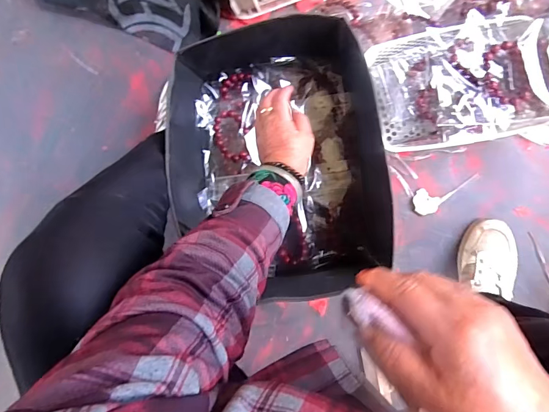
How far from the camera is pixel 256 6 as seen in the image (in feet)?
2.225

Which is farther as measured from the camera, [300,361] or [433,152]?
[433,152]

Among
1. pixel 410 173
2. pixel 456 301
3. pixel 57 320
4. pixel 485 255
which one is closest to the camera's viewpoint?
pixel 456 301

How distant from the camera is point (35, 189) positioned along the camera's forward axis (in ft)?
2.655

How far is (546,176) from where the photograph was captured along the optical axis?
663 mm

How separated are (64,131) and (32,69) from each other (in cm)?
15.0

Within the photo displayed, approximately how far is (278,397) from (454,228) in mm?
562

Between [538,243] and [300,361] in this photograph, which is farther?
[538,243]

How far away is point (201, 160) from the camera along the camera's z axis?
0.680 metres

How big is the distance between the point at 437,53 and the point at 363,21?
156 mm

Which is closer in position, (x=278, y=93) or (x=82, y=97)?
(x=278, y=93)

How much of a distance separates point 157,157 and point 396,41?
45.1 cm

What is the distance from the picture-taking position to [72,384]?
20.6cm

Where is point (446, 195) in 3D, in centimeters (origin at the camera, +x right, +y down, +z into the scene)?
(32.8, -2.3, 68.7)

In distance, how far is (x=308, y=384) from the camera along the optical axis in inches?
16.95

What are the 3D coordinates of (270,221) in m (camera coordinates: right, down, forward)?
(-0.003, 0.015, 0.415)

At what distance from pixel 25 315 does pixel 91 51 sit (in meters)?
0.623

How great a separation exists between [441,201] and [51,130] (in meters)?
0.810

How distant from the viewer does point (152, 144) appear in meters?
0.617

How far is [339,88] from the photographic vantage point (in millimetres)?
681

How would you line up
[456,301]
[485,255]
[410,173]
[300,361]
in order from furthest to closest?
1. [410,173]
2. [485,255]
3. [300,361]
4. [456,301]

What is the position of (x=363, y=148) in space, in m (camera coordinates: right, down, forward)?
(0.151, -0.100, 0.608)

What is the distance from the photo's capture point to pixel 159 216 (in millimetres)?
486
